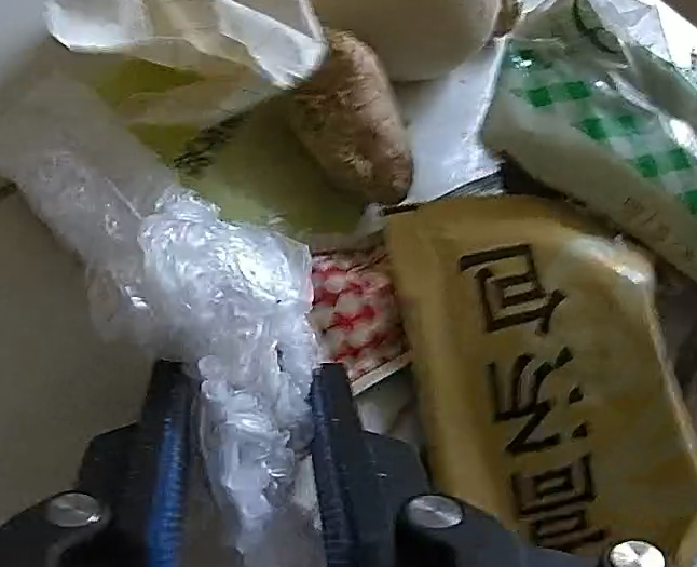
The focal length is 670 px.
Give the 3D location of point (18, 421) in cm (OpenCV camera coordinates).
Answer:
(-8.2, 3.6, 16.0)

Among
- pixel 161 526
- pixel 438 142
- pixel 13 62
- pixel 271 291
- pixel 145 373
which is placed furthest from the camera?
pixel 438 142

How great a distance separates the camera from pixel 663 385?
18.1 centimetres

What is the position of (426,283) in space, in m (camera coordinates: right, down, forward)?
(0.022, 0.000, 0.200)

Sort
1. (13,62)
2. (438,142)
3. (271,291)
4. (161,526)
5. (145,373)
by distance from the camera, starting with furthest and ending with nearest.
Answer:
(438,142)
(13,62)
(145,373)
(271,291)
(161,526)

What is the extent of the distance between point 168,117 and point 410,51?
0.329 ft

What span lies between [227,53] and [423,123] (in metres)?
0.10

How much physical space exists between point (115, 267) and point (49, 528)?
0.176ft

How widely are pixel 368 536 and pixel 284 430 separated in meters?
0.04

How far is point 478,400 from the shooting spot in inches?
7.43

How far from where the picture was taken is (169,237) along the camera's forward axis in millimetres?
120

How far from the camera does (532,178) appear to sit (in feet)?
0.76

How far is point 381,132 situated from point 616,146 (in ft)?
0.26

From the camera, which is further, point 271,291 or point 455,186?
point 455,186

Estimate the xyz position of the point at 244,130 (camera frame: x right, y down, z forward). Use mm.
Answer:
(-34, -51, 229)

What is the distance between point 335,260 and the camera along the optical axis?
21.2cm

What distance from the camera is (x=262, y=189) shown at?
219mm

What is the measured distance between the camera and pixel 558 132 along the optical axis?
219mm

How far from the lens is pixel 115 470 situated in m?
0.09

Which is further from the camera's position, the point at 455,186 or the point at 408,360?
the point at 455,186

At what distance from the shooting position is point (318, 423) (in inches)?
4.33

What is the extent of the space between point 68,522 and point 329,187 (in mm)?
167
